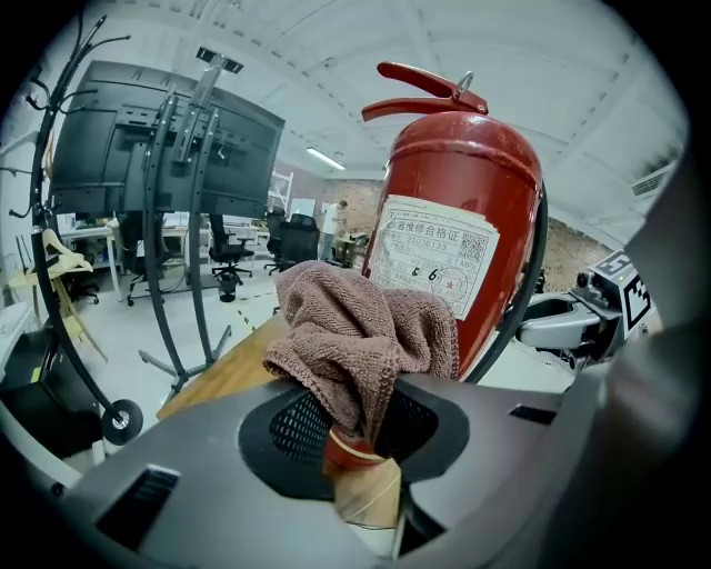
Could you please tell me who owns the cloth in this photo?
I'm afraid the photo can't show who owns the cloth.
Of point (350,152) and the extinguisher near (468,221), which has the smaller depth?
extinguisher near (468,221)
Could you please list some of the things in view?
There is a red fire extinguisher, a brownish cloth, a large screen on a stand, a black coat rack and some office chairs.
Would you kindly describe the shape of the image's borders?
Rounded, with dark corners.
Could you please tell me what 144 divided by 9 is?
It is 16.
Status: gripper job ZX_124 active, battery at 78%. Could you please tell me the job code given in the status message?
ZX_124
